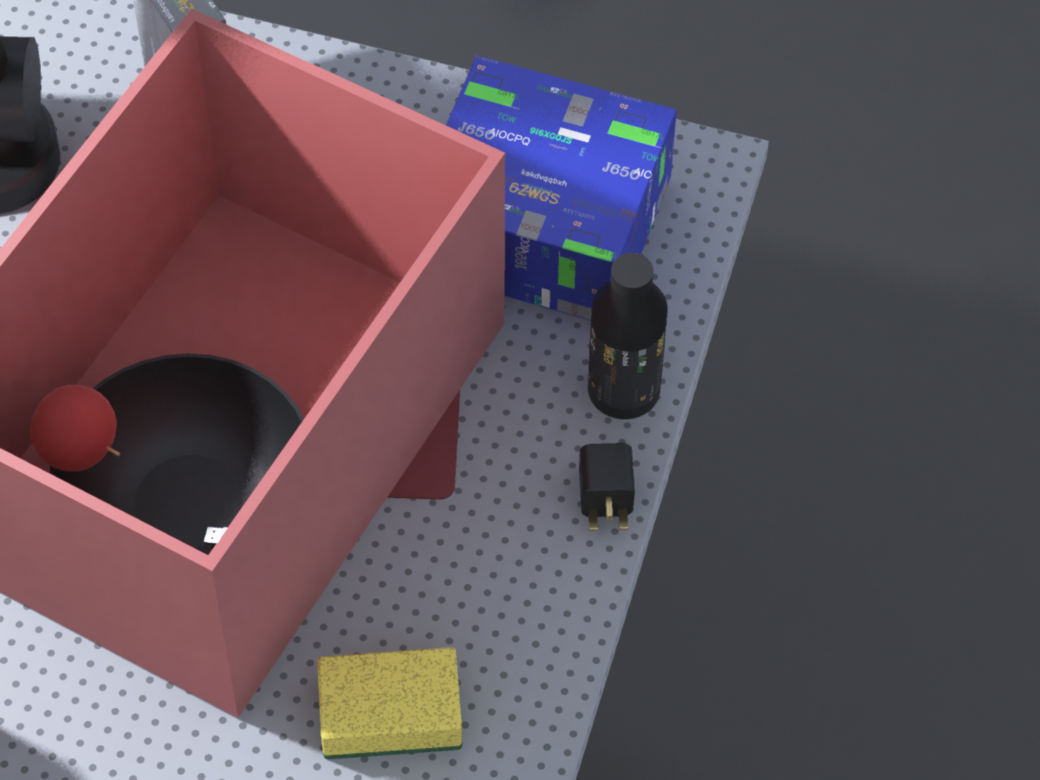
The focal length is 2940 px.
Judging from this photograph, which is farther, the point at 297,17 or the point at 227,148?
the point at 297,17

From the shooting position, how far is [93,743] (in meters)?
2.058

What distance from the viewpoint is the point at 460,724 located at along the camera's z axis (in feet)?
6.654

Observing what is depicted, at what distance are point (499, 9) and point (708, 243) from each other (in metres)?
1.040

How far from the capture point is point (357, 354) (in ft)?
6.447

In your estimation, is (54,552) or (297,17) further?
(297,17)

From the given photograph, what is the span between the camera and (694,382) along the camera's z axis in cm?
222.1

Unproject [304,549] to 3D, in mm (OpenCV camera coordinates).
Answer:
(-149, 110, 2034)

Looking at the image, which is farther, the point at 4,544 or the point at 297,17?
the point at 297,17

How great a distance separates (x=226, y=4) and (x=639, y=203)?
1184 mm

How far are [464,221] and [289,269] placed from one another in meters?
0.264

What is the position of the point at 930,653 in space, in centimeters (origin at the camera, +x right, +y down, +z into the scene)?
(39.8, 25.6, 284.9)

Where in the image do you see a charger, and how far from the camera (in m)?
(607, 483), 2.123 m

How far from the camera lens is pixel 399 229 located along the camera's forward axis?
2.193 metres

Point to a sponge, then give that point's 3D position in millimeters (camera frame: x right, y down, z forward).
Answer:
[389,703], at (-90, 217, 2035)

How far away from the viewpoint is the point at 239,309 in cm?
224.2

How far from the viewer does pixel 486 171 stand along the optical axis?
204.5cm

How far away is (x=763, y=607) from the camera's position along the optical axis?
287.4 cm

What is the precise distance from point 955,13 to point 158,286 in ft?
4.298
